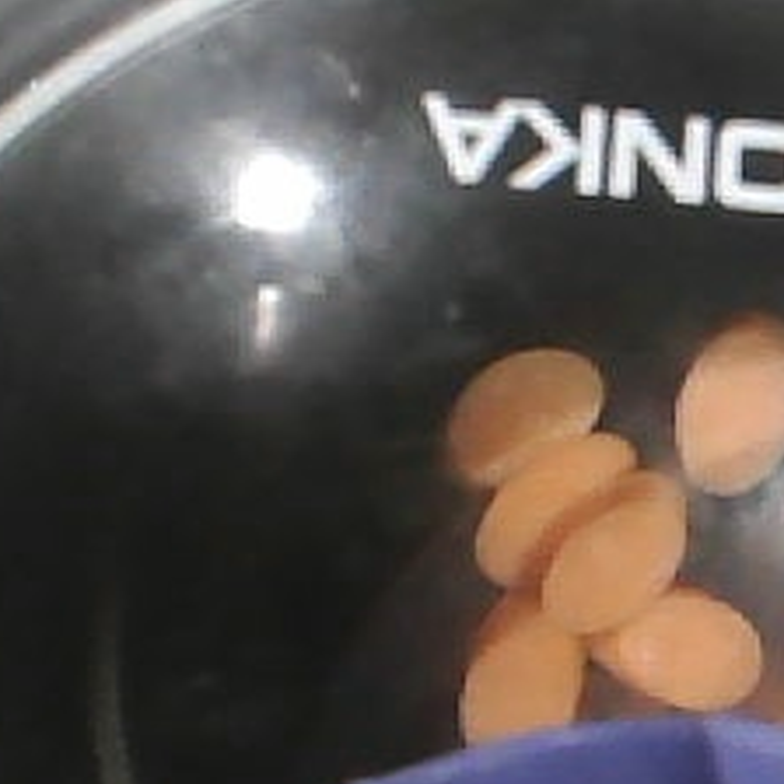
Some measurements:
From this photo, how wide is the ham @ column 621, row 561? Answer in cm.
1.4 centimetres.
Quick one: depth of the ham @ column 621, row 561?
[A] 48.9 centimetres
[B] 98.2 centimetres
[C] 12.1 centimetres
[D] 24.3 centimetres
D
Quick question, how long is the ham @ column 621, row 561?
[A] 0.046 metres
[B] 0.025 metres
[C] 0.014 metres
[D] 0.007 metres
B
